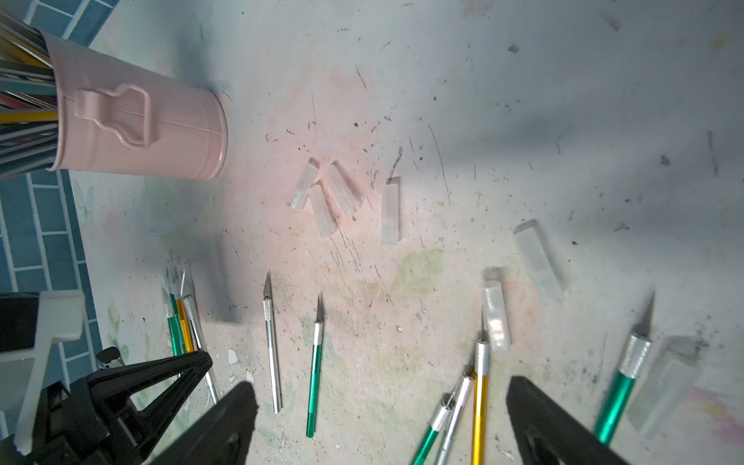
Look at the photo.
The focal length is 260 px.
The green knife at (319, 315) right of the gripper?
No
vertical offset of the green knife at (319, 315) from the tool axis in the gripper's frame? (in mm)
76 down
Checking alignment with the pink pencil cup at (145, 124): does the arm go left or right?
left
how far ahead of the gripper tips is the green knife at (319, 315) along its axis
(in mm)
122
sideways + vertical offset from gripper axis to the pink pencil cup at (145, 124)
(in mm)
191 to the left, 72 up
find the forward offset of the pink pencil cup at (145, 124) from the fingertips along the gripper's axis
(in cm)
16.8
